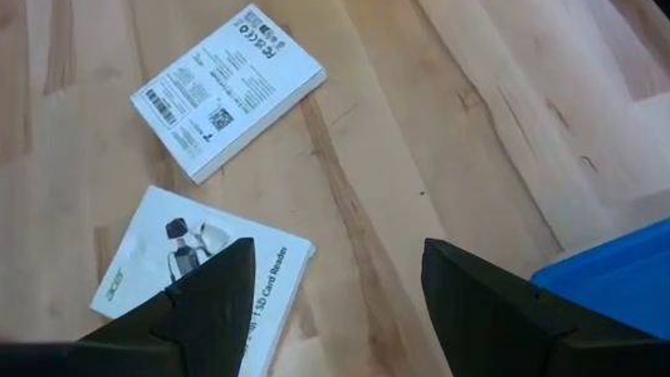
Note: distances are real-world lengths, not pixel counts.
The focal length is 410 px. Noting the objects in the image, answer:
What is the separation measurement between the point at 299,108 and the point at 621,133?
19.8 centimetres

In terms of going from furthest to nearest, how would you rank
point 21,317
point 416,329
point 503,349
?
point 21,317
point 416,329
point 503,349

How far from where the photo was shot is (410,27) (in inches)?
11.65

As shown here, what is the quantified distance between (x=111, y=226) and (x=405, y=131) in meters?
0.208

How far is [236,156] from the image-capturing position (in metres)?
0.276

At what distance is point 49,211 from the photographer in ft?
0.912

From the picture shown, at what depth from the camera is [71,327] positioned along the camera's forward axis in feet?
0.814

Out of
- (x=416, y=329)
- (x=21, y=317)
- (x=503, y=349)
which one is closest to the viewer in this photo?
(x=503, y=349)

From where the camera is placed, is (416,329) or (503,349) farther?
(416,329)

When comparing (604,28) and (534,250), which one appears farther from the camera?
(604,28)

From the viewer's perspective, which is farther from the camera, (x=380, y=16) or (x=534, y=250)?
(x=380, y=16)

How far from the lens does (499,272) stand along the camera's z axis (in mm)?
89

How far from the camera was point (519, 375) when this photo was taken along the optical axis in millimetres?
73

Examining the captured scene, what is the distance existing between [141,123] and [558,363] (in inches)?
11.85

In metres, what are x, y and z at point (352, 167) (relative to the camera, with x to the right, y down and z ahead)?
(0.011, -0.013, 0.264)

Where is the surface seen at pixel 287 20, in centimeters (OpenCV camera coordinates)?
(-3.7, -12.8, 31.2)

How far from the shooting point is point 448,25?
0.959 feet

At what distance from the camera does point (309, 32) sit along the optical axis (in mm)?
305

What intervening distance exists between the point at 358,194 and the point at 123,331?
0.675 feet

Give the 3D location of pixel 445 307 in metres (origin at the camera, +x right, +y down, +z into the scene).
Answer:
(0.026, 0.028, 0.099)

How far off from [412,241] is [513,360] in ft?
0.560

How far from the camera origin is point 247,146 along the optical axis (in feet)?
0.912

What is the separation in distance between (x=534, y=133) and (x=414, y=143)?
0.238 ft
